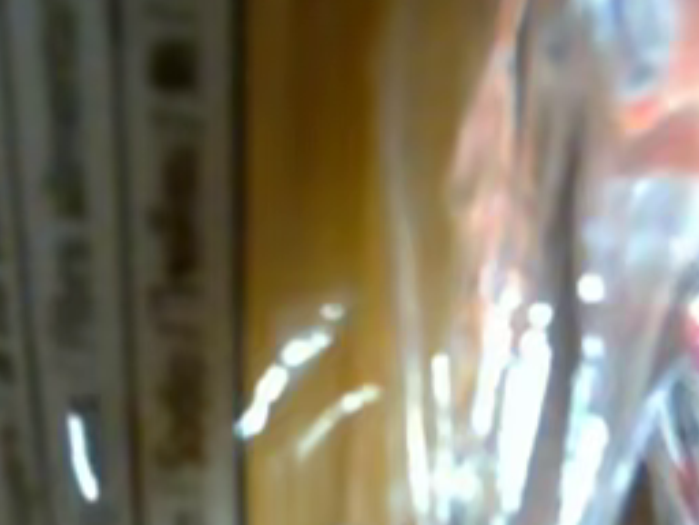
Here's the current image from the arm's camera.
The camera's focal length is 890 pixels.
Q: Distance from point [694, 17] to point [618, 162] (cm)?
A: 4 cm
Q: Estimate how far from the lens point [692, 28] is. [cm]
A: 22 cm
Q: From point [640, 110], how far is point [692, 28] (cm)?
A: 2 cm
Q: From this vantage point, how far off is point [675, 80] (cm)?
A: 23 cm
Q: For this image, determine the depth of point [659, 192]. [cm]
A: 23 cm
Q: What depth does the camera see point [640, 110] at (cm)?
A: 23 cm
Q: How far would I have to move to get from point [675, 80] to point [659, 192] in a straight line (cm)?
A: 3 cm
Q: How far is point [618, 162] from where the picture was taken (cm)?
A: 24 cm
